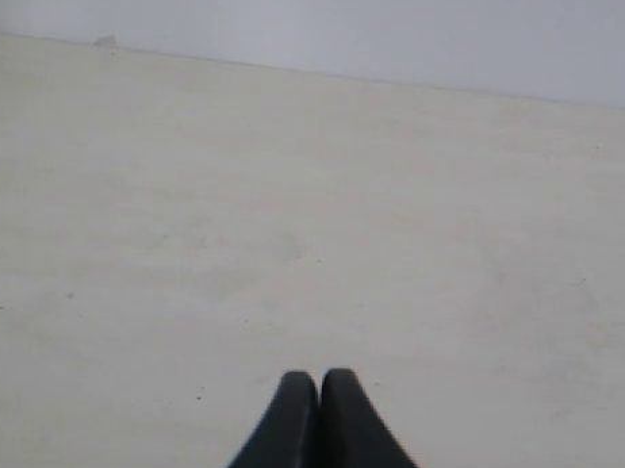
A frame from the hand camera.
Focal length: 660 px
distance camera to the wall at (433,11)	0.648 metres
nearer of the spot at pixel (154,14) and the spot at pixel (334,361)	the spot at pixel (334,361)
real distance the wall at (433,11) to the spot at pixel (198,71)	0.238 metres
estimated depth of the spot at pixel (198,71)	0.667 metres
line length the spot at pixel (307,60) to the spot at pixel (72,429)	0.471 metres
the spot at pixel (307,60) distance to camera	0.685 metres
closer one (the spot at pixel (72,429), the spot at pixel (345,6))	the spot at pixel (72,429)
